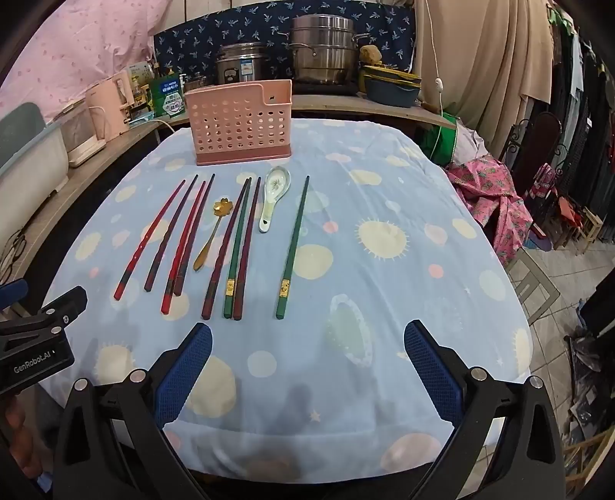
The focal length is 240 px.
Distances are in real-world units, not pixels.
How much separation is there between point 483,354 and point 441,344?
53mm

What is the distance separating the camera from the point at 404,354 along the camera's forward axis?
0.603ft

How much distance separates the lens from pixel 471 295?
223 mm

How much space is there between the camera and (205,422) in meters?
0.141

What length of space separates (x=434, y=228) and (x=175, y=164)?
1.580 ft

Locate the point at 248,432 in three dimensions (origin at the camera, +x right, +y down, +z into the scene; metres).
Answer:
(-0.045, 0.129, 0.140)

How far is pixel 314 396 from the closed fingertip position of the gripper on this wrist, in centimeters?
7.6

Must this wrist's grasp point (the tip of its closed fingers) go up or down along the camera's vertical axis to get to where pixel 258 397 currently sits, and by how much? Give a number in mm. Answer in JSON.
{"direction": "down", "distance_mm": 70}

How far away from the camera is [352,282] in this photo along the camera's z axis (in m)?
0.235

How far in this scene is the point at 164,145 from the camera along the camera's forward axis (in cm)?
48.2

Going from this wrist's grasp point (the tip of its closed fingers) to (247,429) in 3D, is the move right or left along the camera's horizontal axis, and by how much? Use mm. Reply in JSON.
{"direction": "left", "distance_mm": 47}

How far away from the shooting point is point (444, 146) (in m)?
0.797

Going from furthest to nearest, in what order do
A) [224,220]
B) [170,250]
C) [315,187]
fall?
[315,187]
[224,220]
[170,250]

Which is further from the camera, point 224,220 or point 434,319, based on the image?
point 224,220

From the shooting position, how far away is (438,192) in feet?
1.171

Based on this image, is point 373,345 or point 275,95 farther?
point 275,95

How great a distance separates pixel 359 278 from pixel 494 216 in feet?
2.619

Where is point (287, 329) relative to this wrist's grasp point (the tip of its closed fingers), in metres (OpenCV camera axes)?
(-0.020, 0.025, 0.071)

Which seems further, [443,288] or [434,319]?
[443,288]

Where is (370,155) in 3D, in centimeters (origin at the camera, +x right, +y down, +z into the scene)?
(12.2, -20.5, 43.3)

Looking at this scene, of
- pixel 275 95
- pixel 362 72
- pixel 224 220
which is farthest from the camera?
pixel 362 72

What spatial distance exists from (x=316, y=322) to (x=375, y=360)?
6.2 cm

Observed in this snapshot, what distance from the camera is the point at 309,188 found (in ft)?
1.116

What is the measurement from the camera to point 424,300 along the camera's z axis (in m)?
0.222

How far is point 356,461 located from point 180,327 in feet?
0.625

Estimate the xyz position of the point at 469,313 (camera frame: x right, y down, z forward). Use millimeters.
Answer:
(171, 59, 208)

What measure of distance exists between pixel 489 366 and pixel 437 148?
37.00 inches
